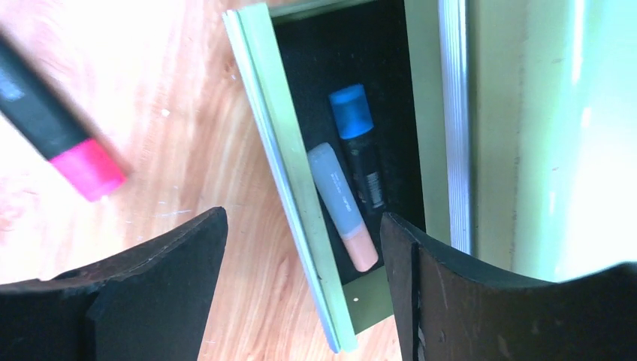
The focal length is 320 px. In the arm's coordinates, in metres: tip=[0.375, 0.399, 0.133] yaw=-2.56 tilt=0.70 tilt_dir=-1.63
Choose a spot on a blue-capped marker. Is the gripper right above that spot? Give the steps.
Blue-capped marker: pixel (348, 99)
Going straight down, the gripper lands at: (243, 159)
Error right in the picture ~ 0.067 m
Error up in the picture ~ 0.044 m
Picture right, in the arm's axes = (cos(yaw), sin(yaw)) = (cos(-2.56), sin(-2.56)) = (-0.836, -0.549)
Picture up, in the arm's axes = (-sin(yaw), cos(yaw)) = (0.549, -0.836)
Move = error right * picture right + error up * picture up = 0.067 * (-0.836, -0.549) + 0.044 * (0.549, -0.836) = (-0.032, -0.074) m
Target = tip + move = (0.375, 0.399) + (-0.032, -0.074) = (0.343, 0.325) m
Distance to move = sqrt((-0.032)**2 + (-0.074)**2) = 0.081 m
Lined up (within 0.02 m)? 0.081 >= 0.02, so no
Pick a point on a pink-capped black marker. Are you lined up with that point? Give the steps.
Pink-capped black marker: pixel (36, 112)
Going straight down, the gripper lands at: (243, 159)
Error right in the picture ~ -0.114 m
Error up in the picture ~ 0.045 m
Picture right, in the arm's axes = (cos(yaw), sin(yaw)) = (cos(-2.56), sin(-2.56)) = (-0.836, -0.549)
Picture up, in the arm's axes = (-sin(yaw), cos(yaw)) = (0.549, -0.836)
Move = error right * picture right + error up * picture up = -0.114 * (-0.836, -0.549) + 0.045 * (0.549, -0.836) = (0.120, 0.025) m
Target = tip + move = (0.375, 0.399) + (0.120, 0.025) = (0.495, 0.424) m
Distance to move = sqrt(0.120**2 + 0.025**2) = 0.123 m
Lined up (within 0.02 m)? 0.123 >= 0.02, so no
